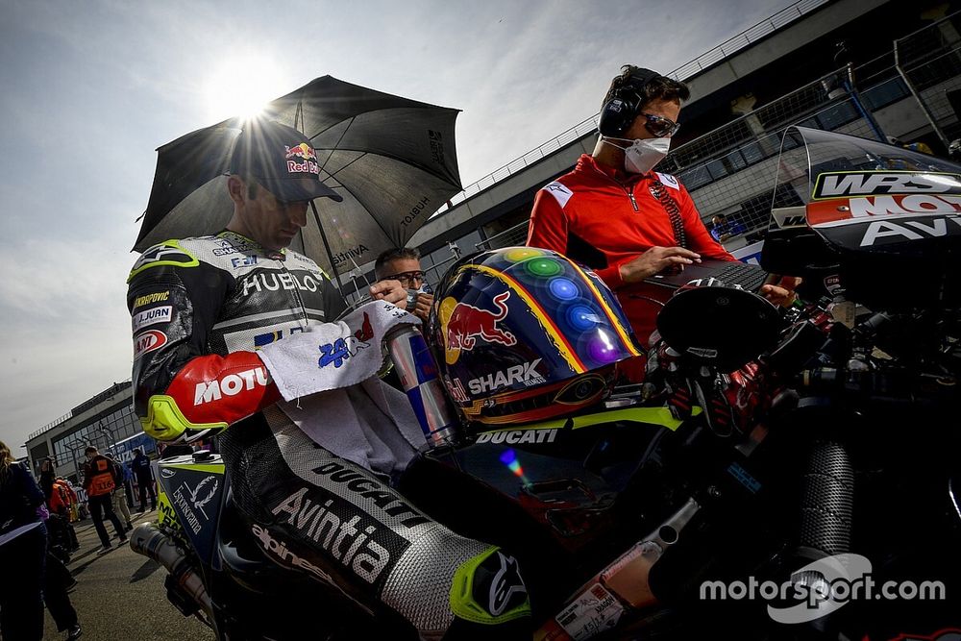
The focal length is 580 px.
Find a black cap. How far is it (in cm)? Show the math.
Position in the image: (280, 161)
Edges: (240, 134), (339, 201)
Span in pixels = sqrt((339 - 240)^2 + (201 - 134)^2) = 120 px
Actual span ≈ 25.2 cm
Depth = focal length * actual span / span in pixels = 580 * 25.2 / 120 = 121.8 cm
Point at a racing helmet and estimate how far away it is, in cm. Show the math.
Position in the image: (526, 335)
Edges: (430, 326), (639, 347)
Span in pixels = sqrt((639 - 430)^2 + (347 - 326)^2) = 210 px
Actual span ≈ 31.0 cm
Depth = focal length * actual span / span in pixels = 580 * 31.0 / 210 = 85.6 cm
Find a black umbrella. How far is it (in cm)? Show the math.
Position in the image: (350, 160)
Edges: (151, 194), (454, 157)
Span in pixels = sqrt((454 - 151)^2 + (194 - 157)^2) = 305 px
Actual span ≈ 111.9 cm
Depth = focal length * actual span / span in pixels = 580 * 111.9 / 305 = 212.8 cm
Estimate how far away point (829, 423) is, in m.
0.720
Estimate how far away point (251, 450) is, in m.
1.053
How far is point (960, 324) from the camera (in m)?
0.704
